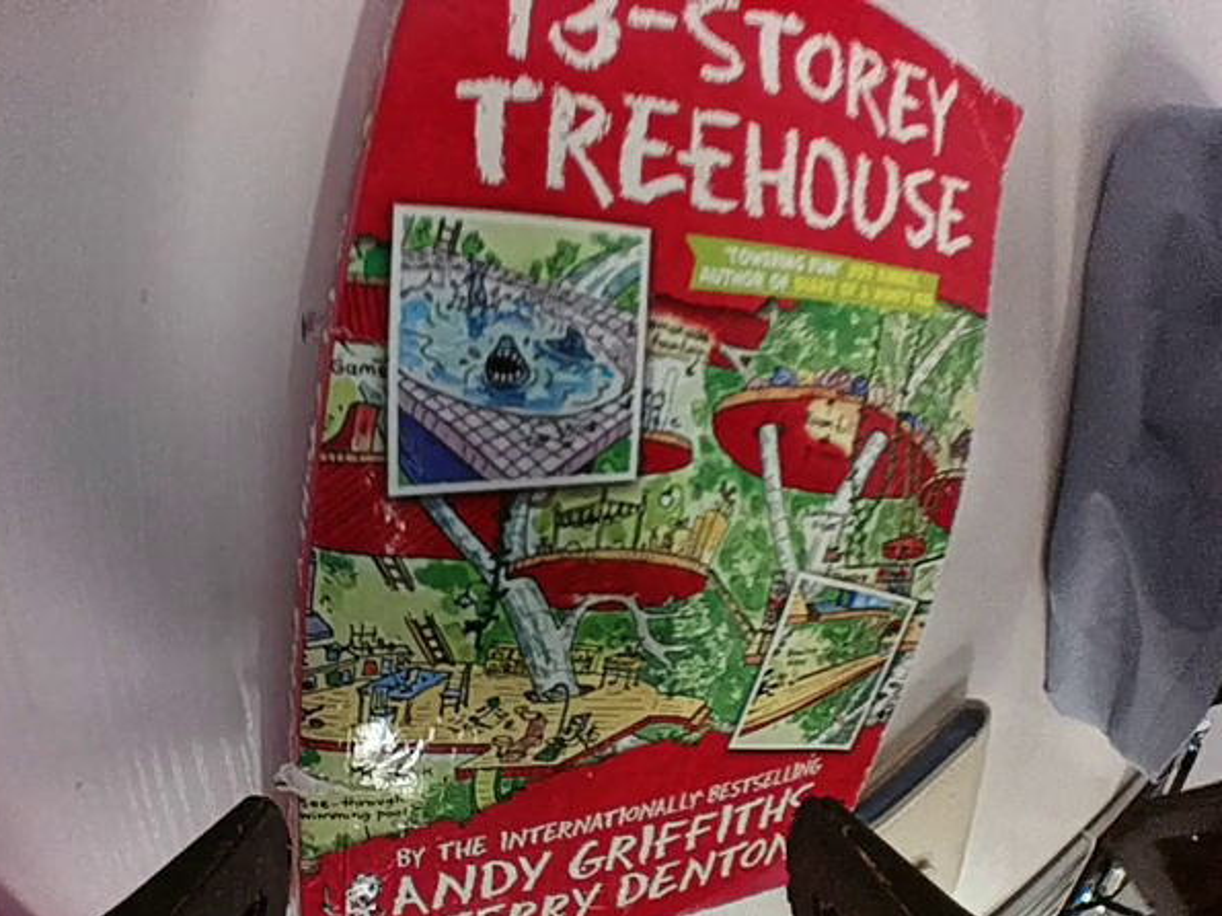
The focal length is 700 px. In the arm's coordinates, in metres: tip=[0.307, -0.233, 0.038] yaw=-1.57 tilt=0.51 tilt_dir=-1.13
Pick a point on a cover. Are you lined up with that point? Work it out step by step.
Cover: at (658, 333)
Spot straight below the gripper: (495, 763)
Error right in the image ≈ 0.027 m
Error up in the image ≈ 0.069 m
Image right, in the arm's axes = (cos(yaw), sin(yaw)) = (cos(-1.57), sin(-1.57)) = (0.001, -1.000)
Image up, in the arm's axes = (-sin(yaw), cos(yaw)) = (1.000, 0.001)
Move = error right · image right + error up · image up = 0.027 · (0.001, -1.000) + 0.069 · (1.000, 0.001) = (0.069, -0.027) m
Target = tip + move = (0.307, -0.233) + (0.069, -0.027) = (0.376, -0.260) m
Distance to move = √(0.069² + (-0.027)²) = 0.074 m
Lined up (within 0.02 m)? 0.074 ≥ 0.02, so no
